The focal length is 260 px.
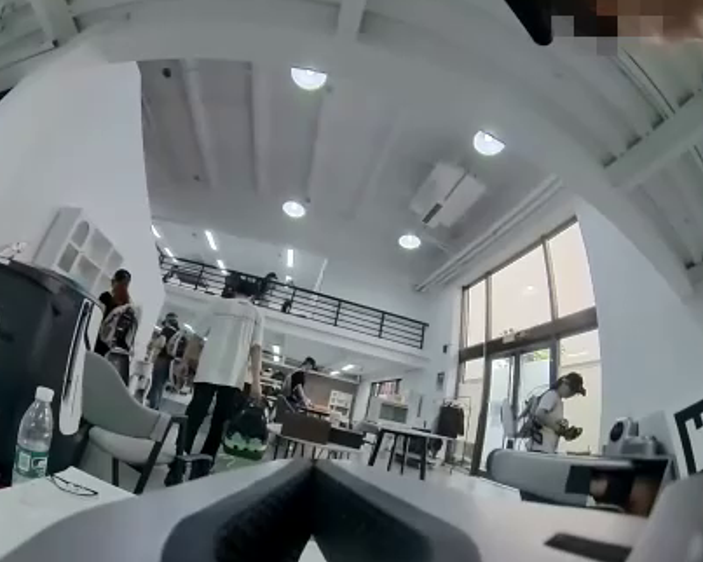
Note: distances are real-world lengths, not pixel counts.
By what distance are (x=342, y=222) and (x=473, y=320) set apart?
12.612 ft

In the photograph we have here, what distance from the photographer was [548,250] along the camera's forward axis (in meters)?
4.47

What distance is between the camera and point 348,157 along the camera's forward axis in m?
5.30

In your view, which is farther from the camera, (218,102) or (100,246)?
(218,102)

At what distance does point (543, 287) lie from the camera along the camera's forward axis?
4.43m

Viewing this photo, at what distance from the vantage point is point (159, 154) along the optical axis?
4.81 metres

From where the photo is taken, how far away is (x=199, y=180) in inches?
222.19

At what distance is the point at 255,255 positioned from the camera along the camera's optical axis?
6.72 m

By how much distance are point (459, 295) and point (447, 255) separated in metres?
1.08

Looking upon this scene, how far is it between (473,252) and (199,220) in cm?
659.3

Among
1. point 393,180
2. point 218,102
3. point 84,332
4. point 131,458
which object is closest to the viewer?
point 131,458

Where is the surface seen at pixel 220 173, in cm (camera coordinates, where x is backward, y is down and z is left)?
(-557.5, -259.9, 291.5)

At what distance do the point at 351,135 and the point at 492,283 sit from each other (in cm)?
432.2

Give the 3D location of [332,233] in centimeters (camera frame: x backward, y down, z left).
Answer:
(-666.0, -121.2, 46.6)

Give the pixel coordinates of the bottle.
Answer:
(34, 437)

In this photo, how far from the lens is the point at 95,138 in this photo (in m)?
1.66

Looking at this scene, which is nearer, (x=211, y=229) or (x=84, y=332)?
(x=84, y=332)

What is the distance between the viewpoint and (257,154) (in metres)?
5.31
